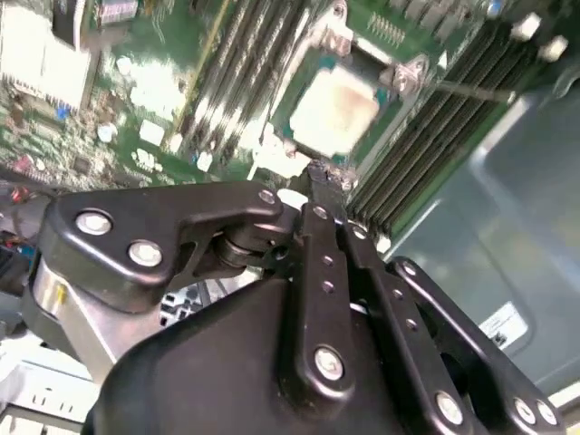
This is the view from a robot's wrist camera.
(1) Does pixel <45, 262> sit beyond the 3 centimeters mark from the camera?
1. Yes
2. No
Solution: 1. Yes
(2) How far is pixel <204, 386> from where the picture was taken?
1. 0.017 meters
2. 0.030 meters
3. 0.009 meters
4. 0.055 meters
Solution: 4. 0.055 meters
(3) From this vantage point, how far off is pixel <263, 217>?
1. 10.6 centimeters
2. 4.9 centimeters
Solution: 1. 10.6 centimeters
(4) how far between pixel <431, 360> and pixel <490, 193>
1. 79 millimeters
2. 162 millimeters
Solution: 2. 162 millimeters
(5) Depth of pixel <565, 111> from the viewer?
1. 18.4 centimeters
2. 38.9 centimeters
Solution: 1. 18.4 centimeters
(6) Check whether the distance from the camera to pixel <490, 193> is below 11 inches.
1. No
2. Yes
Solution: 2. Yes
